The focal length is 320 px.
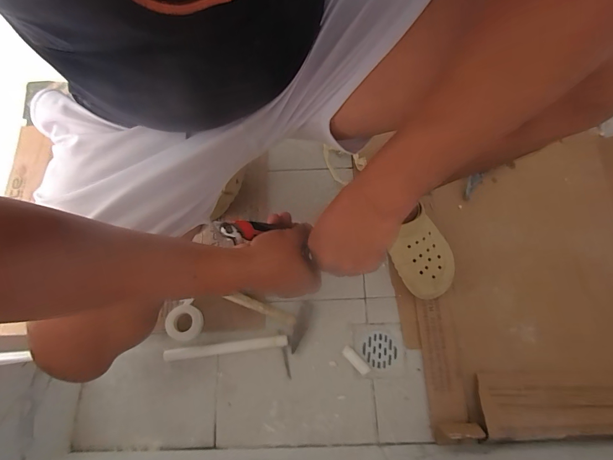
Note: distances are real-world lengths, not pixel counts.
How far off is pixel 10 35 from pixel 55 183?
2.233ft

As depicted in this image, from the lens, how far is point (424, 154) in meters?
0.247

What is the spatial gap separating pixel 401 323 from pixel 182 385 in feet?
1.454

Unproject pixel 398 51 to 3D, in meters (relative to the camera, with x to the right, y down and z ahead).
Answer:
(0.089, -0.173, 0.310)

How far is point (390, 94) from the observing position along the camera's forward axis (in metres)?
0.336

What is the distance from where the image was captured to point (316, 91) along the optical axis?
37.1 centimetres

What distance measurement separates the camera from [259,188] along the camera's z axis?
73.8 cm

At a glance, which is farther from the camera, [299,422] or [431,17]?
[299,422]

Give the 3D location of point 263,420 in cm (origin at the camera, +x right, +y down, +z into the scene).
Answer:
(-8.0, 34.9, 58.7)

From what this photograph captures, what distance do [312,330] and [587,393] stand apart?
0.504 meters

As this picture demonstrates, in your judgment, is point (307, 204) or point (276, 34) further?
point (307, 204)

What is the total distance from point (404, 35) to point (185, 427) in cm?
69.7

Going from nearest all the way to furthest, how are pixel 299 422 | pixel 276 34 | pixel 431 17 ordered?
1. pixel 431 17
2. pixel 276 34
3. pixel 299 422

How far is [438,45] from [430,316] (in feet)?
1.693

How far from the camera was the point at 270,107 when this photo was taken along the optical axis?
376 millimetres

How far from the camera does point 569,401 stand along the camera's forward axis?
1.874 ft

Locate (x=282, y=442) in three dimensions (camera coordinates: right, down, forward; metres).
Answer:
(-0.044, 0.385, 0.579)

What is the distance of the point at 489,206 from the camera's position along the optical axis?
741mm

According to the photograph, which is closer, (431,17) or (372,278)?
(431,17)

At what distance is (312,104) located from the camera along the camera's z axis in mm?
380

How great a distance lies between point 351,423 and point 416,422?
12.0 centimetres

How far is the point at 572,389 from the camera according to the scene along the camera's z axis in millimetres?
580

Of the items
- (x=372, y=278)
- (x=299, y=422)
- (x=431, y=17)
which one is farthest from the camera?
(x=372, y=278)
